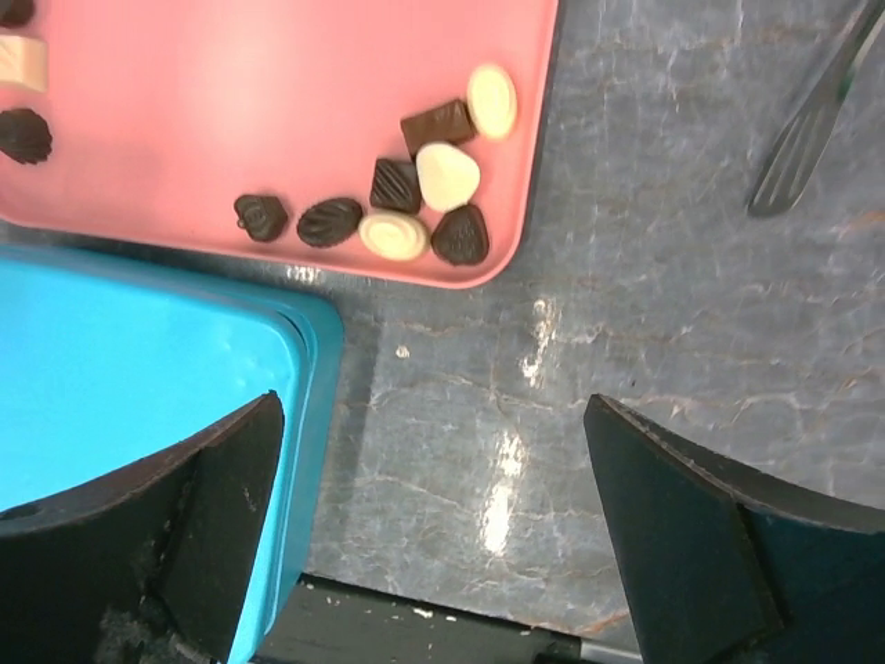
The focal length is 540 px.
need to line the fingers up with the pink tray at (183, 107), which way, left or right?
left
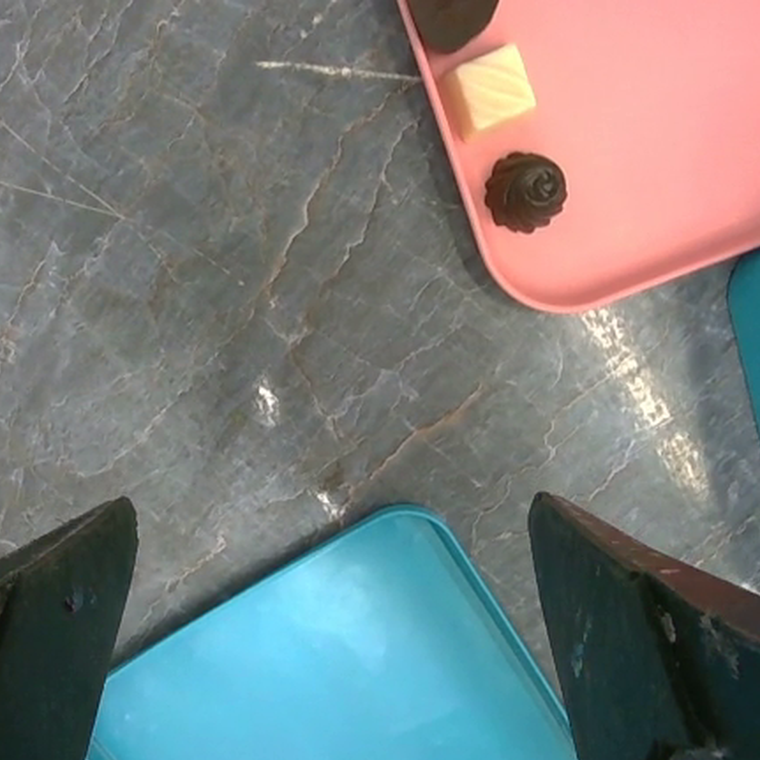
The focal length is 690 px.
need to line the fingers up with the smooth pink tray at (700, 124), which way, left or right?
right
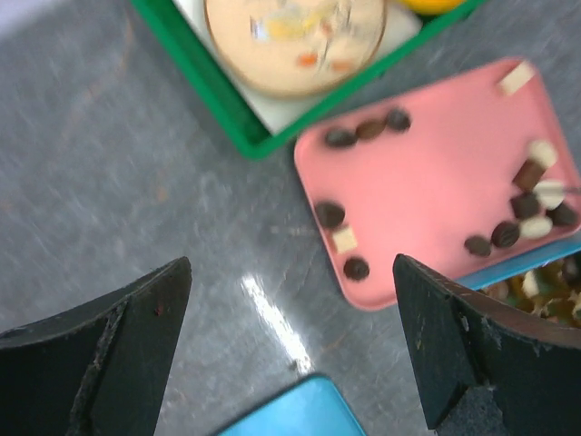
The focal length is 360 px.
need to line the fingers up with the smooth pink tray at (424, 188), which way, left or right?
right
